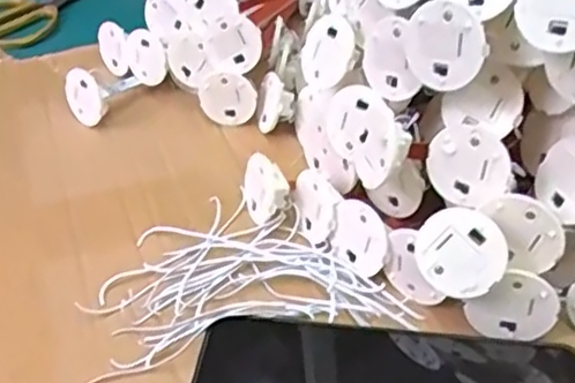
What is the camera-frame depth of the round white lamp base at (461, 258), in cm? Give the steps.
Edge pixels: (414, 252), (508, 252)
Actual size parallel to the image plane ≈ 4.1 cm
Apparent size = 508 − 414 = 94 px
Focal length ≈ 720 px
Distance from the camera = focal length × actual size / apparent size = 720 × 4.1 / 94 = 31.4 cm
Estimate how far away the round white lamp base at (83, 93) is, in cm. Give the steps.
Edge pixels: (74, 67), (96, 125)
Actual size parallel to the image plane ≈ 4.2 cm
Apparent size = √((96 − 74)² + (125 − 67)²) = 62 px
Distance from the camera = focal length × actual size / apparent size = 720 × 4.2 / 62 = 48.8 cm
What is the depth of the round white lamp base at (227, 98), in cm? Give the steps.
Edge pixels: (197, 96), (257, 96)
Actual size parallel to the image plane ≈ 4.0 cm
Apparent size = 257 − 197 = 60 px
Distance from the camera = focal length × actual size / apparent size = 720 × 4.0 / 60 = 48.0 cm
